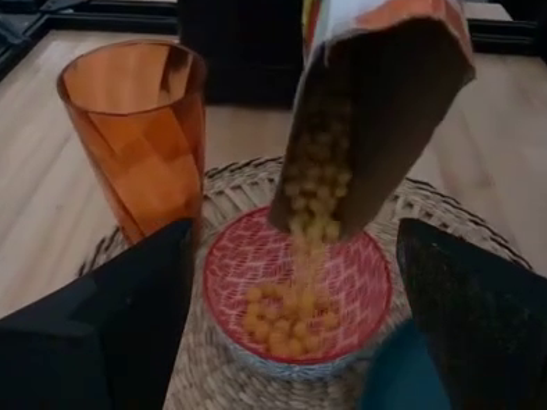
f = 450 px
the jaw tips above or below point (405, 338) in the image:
above
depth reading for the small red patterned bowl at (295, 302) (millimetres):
281
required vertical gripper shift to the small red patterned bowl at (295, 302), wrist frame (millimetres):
121 down
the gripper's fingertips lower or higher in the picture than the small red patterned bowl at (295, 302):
higher
